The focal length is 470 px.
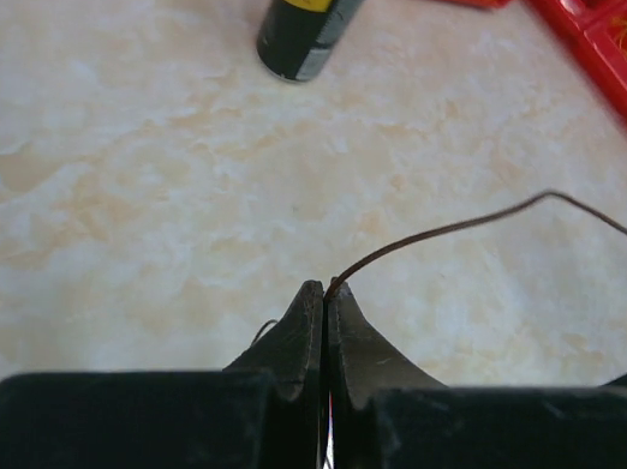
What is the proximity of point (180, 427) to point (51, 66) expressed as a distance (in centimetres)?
33.3

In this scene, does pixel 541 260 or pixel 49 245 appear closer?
pixel 49 245

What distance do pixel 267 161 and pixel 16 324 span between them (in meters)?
0.184

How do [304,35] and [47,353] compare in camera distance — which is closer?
[47,353]

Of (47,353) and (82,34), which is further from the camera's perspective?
(82,34)

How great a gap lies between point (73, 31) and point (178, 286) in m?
0.186

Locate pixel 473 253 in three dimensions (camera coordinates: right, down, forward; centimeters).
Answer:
(13.5, 1.6, 39.1)

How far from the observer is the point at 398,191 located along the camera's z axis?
380 millimetres

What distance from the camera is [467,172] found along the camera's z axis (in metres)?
0.418

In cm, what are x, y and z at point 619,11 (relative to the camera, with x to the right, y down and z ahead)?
(33.7, -24.6, 50.2)

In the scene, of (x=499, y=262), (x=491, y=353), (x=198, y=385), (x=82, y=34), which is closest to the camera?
(x=198, y=385)

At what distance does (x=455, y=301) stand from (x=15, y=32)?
0.358 meters

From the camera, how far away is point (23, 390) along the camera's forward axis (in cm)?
3.4

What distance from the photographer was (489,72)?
1.568 feet

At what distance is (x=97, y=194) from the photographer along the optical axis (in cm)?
28.7

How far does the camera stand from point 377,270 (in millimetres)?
348

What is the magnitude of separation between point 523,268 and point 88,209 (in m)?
0.347

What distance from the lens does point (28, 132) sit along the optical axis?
0.282 m

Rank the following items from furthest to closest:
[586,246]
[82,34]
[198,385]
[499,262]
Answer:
[586,246] > [499,262] > [82,34] > [198,385]

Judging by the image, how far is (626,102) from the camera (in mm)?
527

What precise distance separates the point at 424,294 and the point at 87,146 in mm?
256

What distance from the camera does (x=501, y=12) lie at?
522mm

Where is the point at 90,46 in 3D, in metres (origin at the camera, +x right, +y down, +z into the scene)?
(-0.149, -0.126, 0.315)
